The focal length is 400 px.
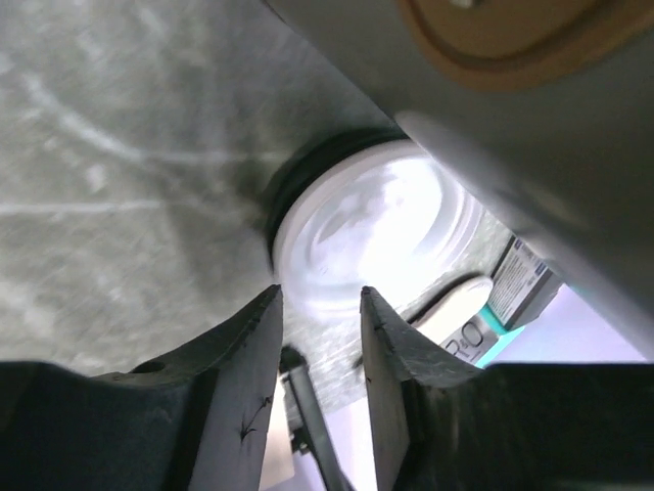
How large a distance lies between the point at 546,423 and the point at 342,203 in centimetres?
14.4

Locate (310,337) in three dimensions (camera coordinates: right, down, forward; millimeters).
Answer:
(-18, 67, 287)

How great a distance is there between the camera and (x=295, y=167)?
161mm

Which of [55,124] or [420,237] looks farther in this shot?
[420,237]

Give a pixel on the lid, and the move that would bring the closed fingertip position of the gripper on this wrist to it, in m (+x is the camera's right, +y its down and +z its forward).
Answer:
[373,230], offset (0.024, -0.025, 0.048)

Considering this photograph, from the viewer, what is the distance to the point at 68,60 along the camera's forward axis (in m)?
0.097

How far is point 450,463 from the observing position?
0.045 meters

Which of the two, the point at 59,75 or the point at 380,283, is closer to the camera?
the point at 59,75

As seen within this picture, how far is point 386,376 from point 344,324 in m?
0.228

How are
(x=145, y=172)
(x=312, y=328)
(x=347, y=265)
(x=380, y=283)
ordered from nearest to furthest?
(x=145, y=172)
(x=347, y=265)
(x=380, y=283)
(x=312, y=328)

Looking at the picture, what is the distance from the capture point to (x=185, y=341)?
8.32 inches

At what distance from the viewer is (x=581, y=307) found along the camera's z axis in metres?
0.383

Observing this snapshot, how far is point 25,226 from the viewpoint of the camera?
0.122 metres

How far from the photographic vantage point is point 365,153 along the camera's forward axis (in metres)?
0.149

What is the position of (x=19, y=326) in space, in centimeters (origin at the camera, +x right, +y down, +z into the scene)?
(-11.8, 3.1, 14.9)

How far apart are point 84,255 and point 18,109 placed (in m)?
0.056

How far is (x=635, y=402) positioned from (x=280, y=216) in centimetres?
14.7

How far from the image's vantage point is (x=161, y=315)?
7.34 inches
